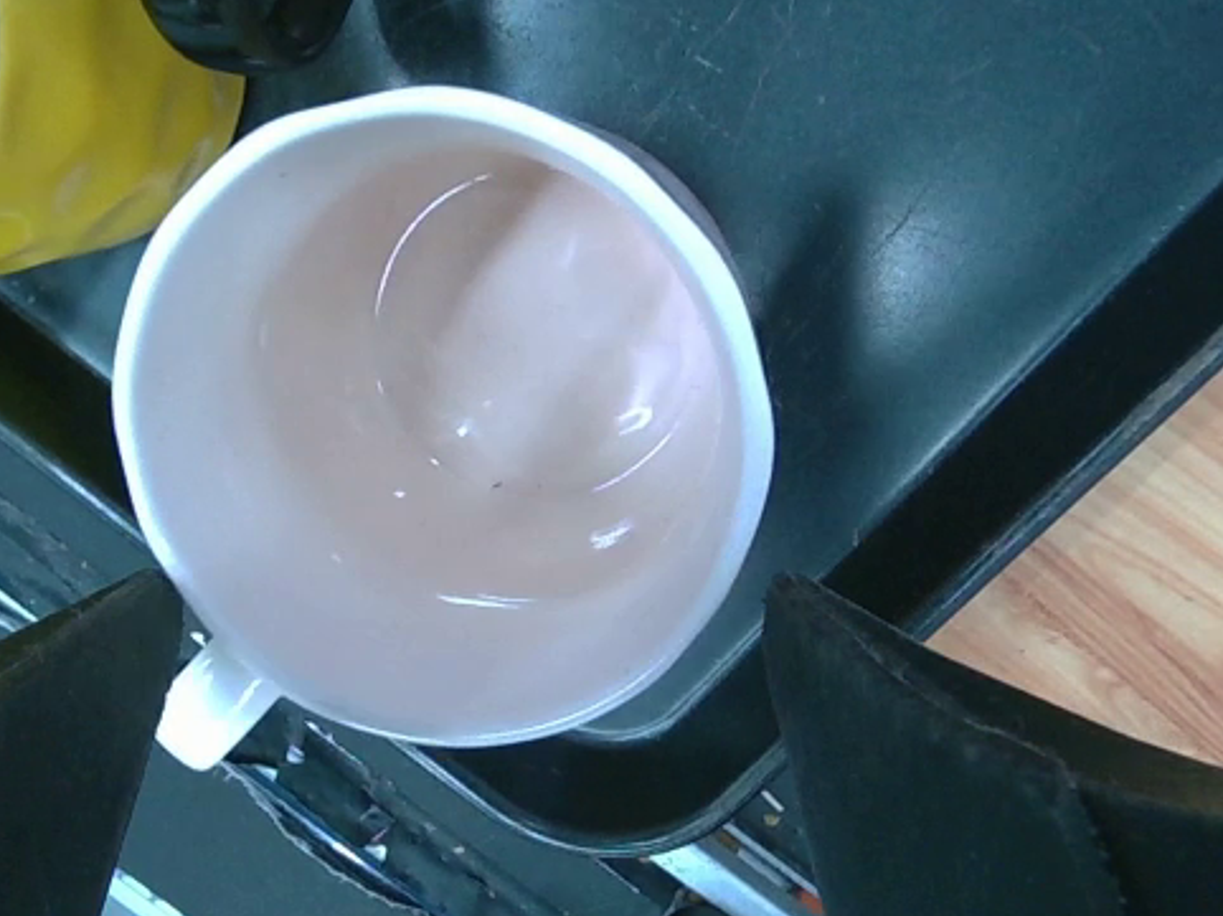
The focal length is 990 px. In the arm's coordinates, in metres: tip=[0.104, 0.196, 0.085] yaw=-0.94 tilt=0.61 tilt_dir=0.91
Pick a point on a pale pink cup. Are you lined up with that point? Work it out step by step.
Pale pink cup: pixel (447, 605)
Going straight down, the gripper lands at: (519, 508)
Error right in the picture ≈ -0.006 m
Error up in the picture ≈ -0.009 m
Picture right, in the arm's axes = (cos(yaw), sin(yaw)) = (cos(-0.94), sin(-0.94)) = (0.590, -0.808)
Picture up, in the arm's axes = (-sin(yaw), cos(yaw)) = (0.808, 0.590)
Move = error right * picture right + error up * picture up = -0.006 * (0.590, -0.808) + (-0.009) * (0.808, 0.590) = (-0.011, 0.000) m
Target = tip + move = (0.104, 0.196) + (-0.011, 0.000) = (0.093, 0.196) m
Distance to move = sqrt((-0.011)^2 + 0.000^2) = 0.011 m
Lined up (within 0.02 m)? 0.011 < 0.02, so yes
